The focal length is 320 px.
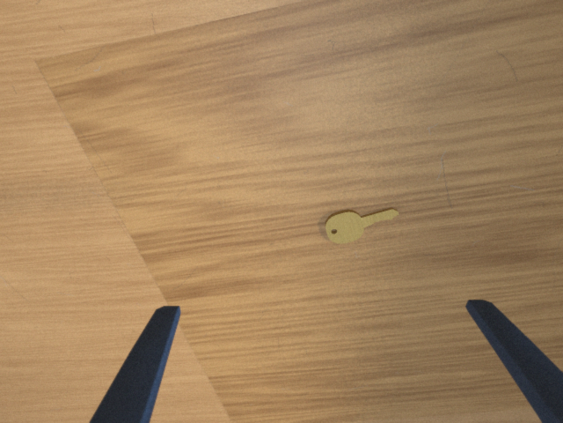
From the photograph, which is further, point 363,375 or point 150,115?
point 363,375

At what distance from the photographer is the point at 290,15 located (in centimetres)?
14.9

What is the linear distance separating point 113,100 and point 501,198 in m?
0.232

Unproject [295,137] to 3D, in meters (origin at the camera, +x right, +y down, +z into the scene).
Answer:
(0.008, -0.041, 0.180)

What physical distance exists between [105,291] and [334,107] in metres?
0.215

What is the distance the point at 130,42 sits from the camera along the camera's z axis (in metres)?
0.156

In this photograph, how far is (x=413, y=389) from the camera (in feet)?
1.033

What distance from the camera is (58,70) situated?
0.163 m

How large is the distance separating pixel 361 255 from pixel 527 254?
11.3 centimetres

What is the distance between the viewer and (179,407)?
34.1 centimetres

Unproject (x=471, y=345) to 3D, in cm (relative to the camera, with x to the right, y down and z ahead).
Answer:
(16.3, 11.5, 27.7)

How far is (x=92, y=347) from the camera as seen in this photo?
287 millimetres

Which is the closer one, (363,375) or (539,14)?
(539,14)

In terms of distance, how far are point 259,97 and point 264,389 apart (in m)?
0.280

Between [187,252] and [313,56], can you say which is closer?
[313,56]

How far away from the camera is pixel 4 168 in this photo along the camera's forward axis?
0.193 m

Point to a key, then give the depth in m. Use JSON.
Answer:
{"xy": [354, 224], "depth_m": 0.207}

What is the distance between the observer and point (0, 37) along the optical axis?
15.6 centimetres
